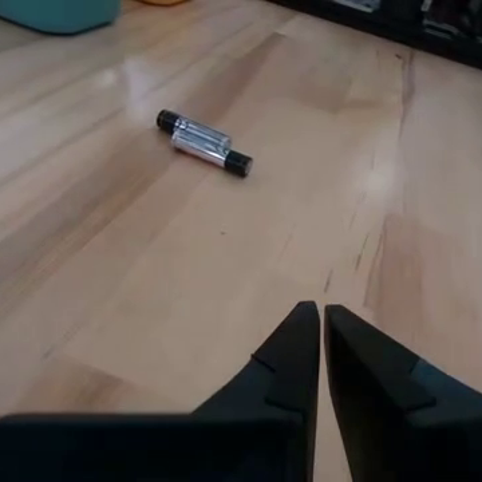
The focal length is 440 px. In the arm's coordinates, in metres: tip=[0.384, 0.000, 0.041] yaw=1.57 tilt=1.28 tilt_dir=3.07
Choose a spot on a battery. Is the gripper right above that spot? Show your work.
Battery: at (197, 139)
Going straight down, the gripper lands at: (278, 410)
Gap right in the image ≈ -0.049 m
Gap up in the image ≈ 0.140 m
Image right, in the arm's axes = (cos(yaw), sin(yaw)) = (cos(1.57), sin(1.57)) = (0.001, 1.000)
Image up, in the arm's axes = (-sin(yaw), cos(yaw)) = (-1.000, 0.001)
Move = gap right * image right + gap up * image up = -0.049 * (0.001, 1.000) + 0.140 * (-1.000, 0.001) = (-0.140, -0.049) m
New position = tip + move = (0.384, 0.000) + (-0.140, -0.049) = (0.244, -0.049) m
Length of the move = sqrt((-0.140)^2 + (-0.049)^2) = 0.148 m
Lined up (within 0.02 m)? 0.148 >= 0.02, so no
